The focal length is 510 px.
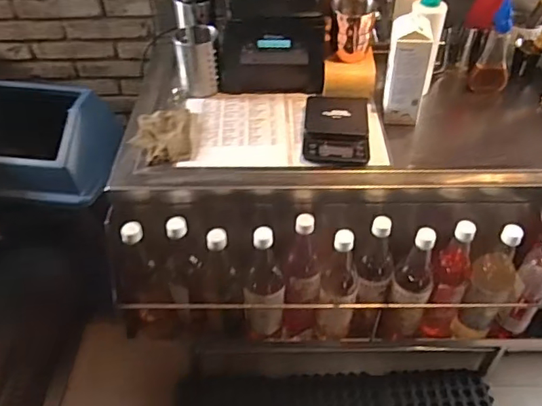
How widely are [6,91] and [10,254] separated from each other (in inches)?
17.79

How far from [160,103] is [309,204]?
379mm

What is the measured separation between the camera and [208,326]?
1.04 m

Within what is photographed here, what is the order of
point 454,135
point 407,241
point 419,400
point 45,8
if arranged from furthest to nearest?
point 419,400, point 45,8, point 454,135, point 407,241

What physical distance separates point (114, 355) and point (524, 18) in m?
1.41

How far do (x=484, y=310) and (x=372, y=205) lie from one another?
12.50 inches

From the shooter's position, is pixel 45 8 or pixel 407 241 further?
pixel 45 8

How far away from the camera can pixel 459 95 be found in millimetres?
1203

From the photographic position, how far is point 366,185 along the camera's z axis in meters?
0.95

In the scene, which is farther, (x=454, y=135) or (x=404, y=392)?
(x=404, y=392)

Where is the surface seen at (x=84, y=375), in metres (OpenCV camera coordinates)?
(-0.542, 0.502, 1.483)

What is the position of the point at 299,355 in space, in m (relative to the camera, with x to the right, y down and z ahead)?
(0.087, 0.471, 1.573)

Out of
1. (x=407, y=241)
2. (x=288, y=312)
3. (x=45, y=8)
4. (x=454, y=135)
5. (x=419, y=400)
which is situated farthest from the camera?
(x=419, y=400)

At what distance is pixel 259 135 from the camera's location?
100.1 centimetres

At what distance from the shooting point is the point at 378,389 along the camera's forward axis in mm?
1501

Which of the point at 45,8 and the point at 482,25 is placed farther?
the point at 45,8

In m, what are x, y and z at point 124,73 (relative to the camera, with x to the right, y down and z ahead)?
(-0.411, -0.364, 1.434)

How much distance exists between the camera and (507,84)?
119.5 cm

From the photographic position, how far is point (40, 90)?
1.41 m

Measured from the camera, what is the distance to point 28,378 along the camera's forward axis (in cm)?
149.0

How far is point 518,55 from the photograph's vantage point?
46.61 inches

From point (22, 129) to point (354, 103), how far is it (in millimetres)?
938

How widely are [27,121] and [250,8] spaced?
2.461ft
